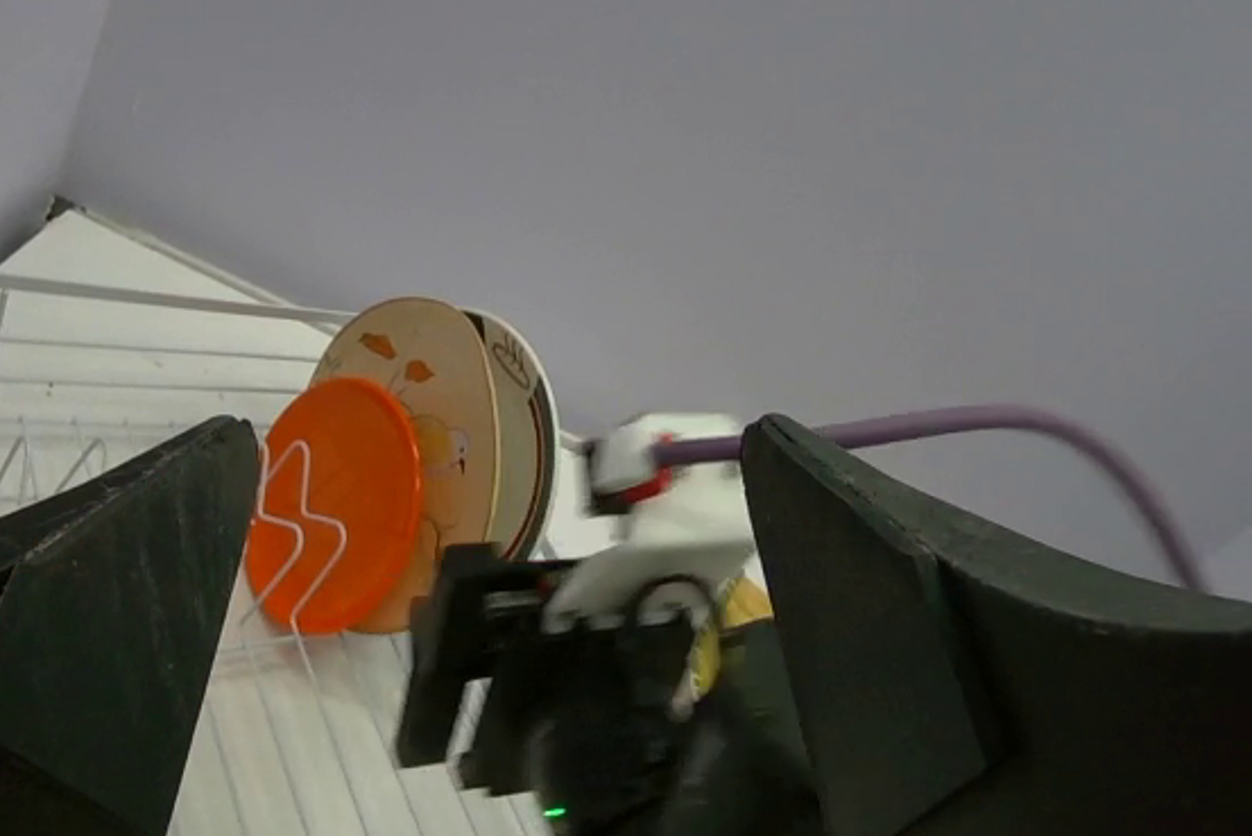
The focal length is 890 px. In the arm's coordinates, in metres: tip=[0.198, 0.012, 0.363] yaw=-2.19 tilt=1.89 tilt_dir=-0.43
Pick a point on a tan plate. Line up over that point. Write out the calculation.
Tan plate: at (415, 345)
Going straight down, the gripper lands: below the picture
Gap right in the picture ≈ 0.034 m
Gap up in the picture ≈ 0.350 m
Picture right, in the arm's axes = (cos(yaw), sin(yaw)) = (cos(-2.19), sin(-2.19)) = (-0.580, -0.814)
Picture up, in the arm's axes = (-sin(yaw), cos(yaw)) = (0.814, -0.580)
Move = gap right × picture right + gap up × picture up = 0.034 × (-0.580, -0.814) + 0.350 × (0.814, -0.580) = (0.265, -0.231) m
New position = tip + move = (0.198, 0.012) + (0.265, -0.231) = (0.463, -0.219) m
Distance to move = √(0.265² + (-0.231)²) = 0.352 m
Lined up already (within 0.02 m)? 0.352 ≥ 0.02, so no
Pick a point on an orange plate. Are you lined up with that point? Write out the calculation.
Orange plate: at (363, 476)
Going straight down, the gripper lands: below the picture
Gap right in the picture ≈ 0.036 m
Gap up in the picture ≈ 0.289 m
Picture right, in the arm's axes = (cos(yaw), sin(yaw)) = (cos(-2.19), sin(-2.19)) = (-0.580, -0.814)
Picture up, in the arm's axes = (-sin(yaw), cos(yaw)) = (0.814, -0.580)
Move = gap right × picture right + gap up × picture up = 0.036 × (-0.580, -0.814) + 0.289 × (0.814, -0.580) = (0.214, -0.197) m
New position = tip + move = (0.198, 0.012) + (0.214, -0.197) = (0.412, -0.185) m
Distance to move = √(0.214² + (-0.197)²) = 0.291 m
Lined up (within 0.02 m)? 0.291 ≥ 0.02, so no
